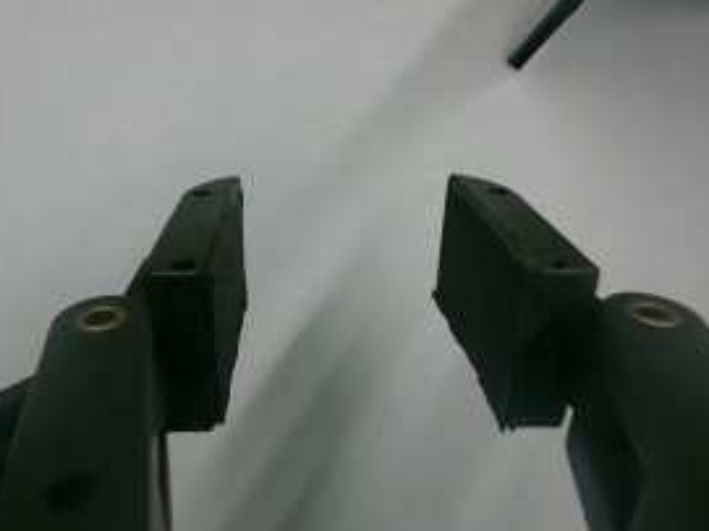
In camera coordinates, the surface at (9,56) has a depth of 0.164 metres.
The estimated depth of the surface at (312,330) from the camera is 0.133 metres.
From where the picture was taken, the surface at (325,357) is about 0.130 metres away.
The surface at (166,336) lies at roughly 0.078 metres from the camera.
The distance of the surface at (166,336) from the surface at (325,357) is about 0.057 metres.
